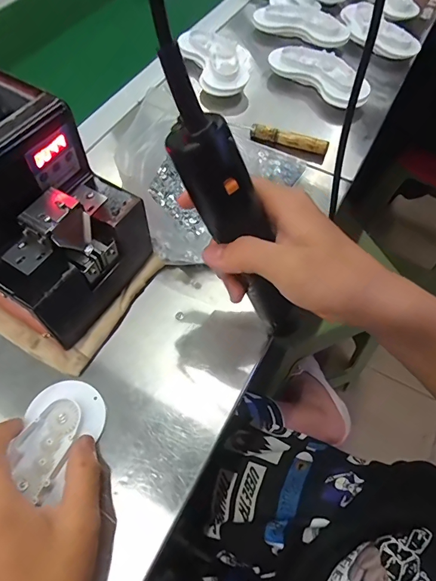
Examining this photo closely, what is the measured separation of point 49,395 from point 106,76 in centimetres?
95.4

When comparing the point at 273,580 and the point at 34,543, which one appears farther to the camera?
the point at 273,580

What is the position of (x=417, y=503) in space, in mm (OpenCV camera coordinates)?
(206, 219, 388)

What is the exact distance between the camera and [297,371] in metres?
0.850

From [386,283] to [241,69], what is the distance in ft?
1.338

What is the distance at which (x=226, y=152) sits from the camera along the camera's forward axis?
0.687ft

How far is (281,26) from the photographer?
0.587m

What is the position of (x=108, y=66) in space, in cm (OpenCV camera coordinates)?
(-28.6, -58.4, 98.2)

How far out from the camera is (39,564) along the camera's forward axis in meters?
0.214

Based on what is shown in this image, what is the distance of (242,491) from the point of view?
0.407 metres

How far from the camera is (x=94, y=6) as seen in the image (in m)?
0.888

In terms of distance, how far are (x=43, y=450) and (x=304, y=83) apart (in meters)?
0.540

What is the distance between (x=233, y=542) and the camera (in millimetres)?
388

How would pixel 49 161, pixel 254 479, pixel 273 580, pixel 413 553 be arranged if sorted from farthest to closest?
pixel 254 479 → pixel 273 580 → pixel 413 553 → pixel 49 161

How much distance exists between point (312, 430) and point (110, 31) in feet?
3.431

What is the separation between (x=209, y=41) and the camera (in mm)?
560

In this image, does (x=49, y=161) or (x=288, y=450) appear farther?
(x=288, y=450)

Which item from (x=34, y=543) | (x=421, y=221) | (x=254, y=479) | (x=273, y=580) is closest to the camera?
(x=34, y=543)

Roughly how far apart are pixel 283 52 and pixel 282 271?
0.451 m

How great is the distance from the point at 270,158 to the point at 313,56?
228 mm

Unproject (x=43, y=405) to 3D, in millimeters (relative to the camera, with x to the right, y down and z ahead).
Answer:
(-137, 90, 296)

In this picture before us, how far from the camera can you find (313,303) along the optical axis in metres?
0.236

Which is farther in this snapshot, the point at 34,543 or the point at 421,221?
the point at 421,221
